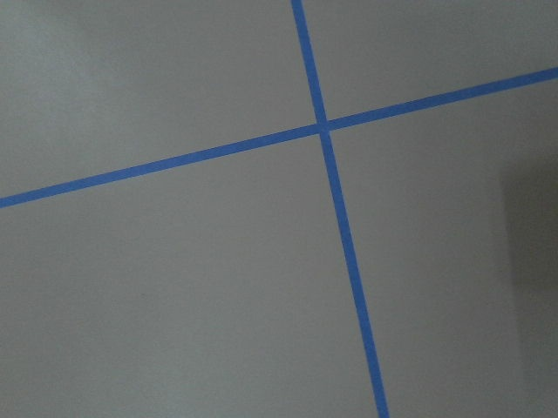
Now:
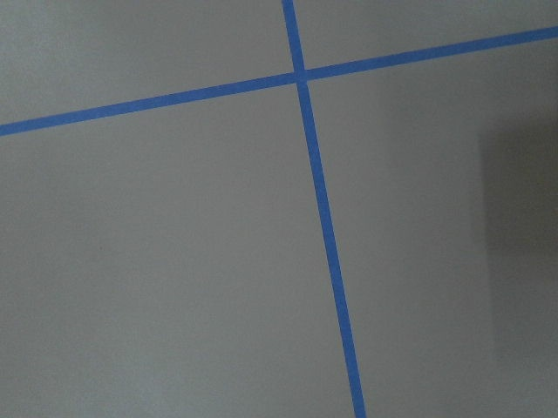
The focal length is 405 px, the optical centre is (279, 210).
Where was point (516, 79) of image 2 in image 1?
[537, 118]
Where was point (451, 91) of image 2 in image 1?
[471, 133]
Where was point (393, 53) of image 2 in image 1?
[411, 100]
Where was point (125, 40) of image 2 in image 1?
[161, 103]
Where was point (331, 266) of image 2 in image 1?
[360, 306]
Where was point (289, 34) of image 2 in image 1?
[311, 88]
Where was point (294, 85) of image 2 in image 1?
[317, 136]
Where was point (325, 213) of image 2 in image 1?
[352, 256]
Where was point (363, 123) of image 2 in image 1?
[384, 168]
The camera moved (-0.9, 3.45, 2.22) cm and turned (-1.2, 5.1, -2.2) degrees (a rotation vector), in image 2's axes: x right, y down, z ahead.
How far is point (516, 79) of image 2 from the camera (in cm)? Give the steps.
In image 1: (537, 118)
Lens distortion: small
Without the rotation = (537, 118) rotated by (1.2, -5.1, 2.2) degrees = (493, 123)
Parallax in y = 123 - 79 = 44 px
Pixels from centre = 123 - 210 = -87 px
Depth = (focal length * move down - pixels from centre * move ahead) / parallax = (405 * 3.45 - (-87) * 2.22) / 44 = (1397.25 - (-193.14)) / 44 = 1590.39 / 44 = 36.1 cm
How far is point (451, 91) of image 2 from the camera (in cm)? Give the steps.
In image 1: (471, 133)
Lens distortion: small
Without the rotation = (471, 133) rotated by (1.2, -5.1, 2.2) degrees = (432, 134)
Parallax in y = 134 - 91 = 43 px
Pixels from centre = 134 - 210 = -76 px
Depth = (focal length * move down - pixels from centre * move ahead) / parallax = (405 * 3.45 - (-76) * 2.22) / 43 = (1397.25 - (-168.72)) / 43 = 1565.97 / 43 = 36.4 cm
